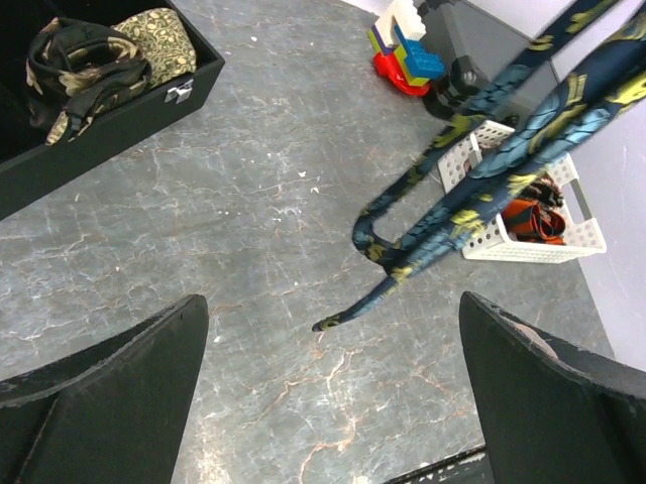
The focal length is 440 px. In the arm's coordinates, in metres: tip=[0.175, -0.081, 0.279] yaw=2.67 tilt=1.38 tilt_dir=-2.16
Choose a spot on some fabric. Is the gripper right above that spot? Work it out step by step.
Fabric: at (88, 65)
Spot straight below the gripper: (160, 393)
Error right in the image ≈ -0.110 m
Error up in the image ≈ 0.223 m
Image right, in the arm's axes = (cos(yaw), sin(yaw)) = (cos(2.67), sin(2.67)) = (-0.891, 0.454)
Image up, in the arm's axes = (-sin(yaw), cos(yaw)) = (-0.454, -0.891)
Move = error right × image right + error up × image up = -0.110 × (-0.891, 0.454) + 0.223 × (-0.454, -0.891) = (-0.003, -0.249) m
New position = tip + move = (0.175, -0.081) + (-0.003, -0.249) = (0.172, -0.330) m
Distance to move = √((-0.003)² + (-0.249)²) = 0.249 m
Lined up (within 0.02 m)? 0.249 ≥ 0.02, so no
